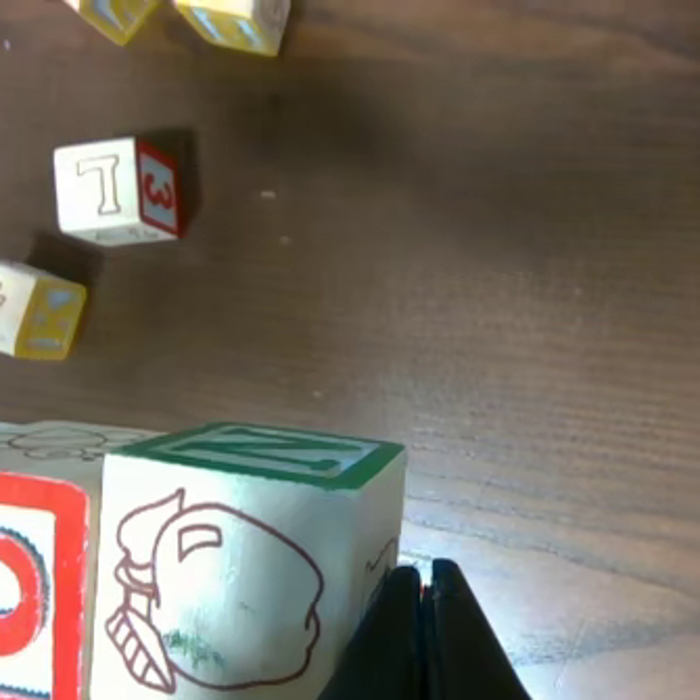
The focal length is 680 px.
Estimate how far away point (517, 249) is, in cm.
23.4
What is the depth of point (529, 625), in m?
0.235
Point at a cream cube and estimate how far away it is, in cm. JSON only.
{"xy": [115, 178], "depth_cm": 22.6}
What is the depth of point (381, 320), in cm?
24.2
